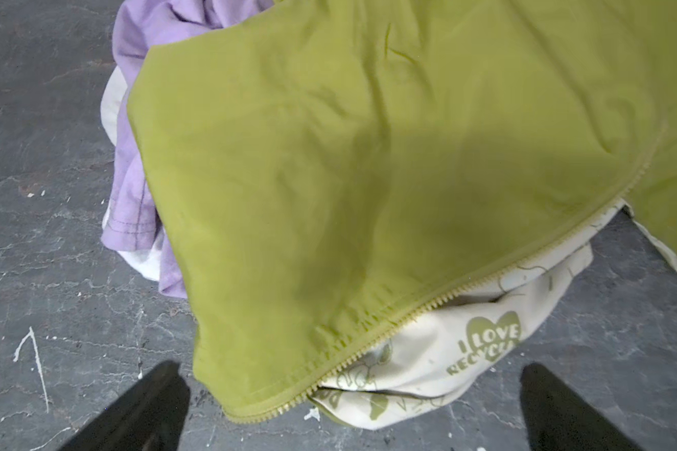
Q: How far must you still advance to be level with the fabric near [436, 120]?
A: 15.2 cm more.
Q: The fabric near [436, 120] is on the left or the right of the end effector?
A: My answer: right.
